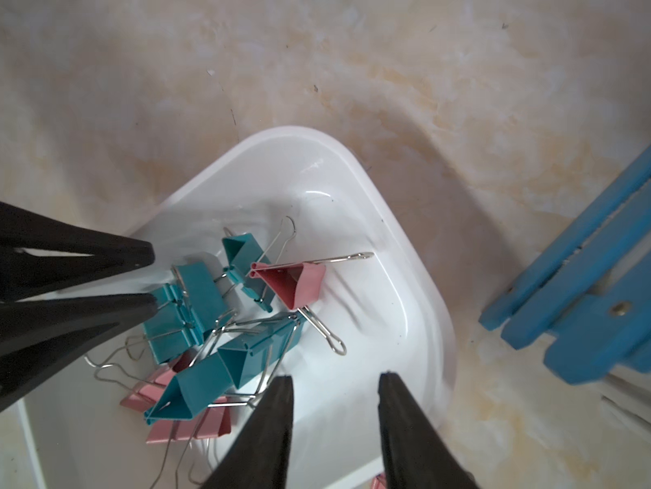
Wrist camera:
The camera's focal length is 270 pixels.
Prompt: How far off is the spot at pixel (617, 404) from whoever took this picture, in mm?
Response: Approx. 146 mm

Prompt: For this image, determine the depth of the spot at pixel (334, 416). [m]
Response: Approx. 0.185 m

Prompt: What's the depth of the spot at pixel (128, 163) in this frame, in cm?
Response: Approx. 25.7 cm

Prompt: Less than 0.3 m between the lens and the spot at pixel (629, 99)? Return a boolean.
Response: True

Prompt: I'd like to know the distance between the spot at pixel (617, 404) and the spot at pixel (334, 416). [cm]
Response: Approx. 16.0 cm

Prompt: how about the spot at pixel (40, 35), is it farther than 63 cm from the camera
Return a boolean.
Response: False

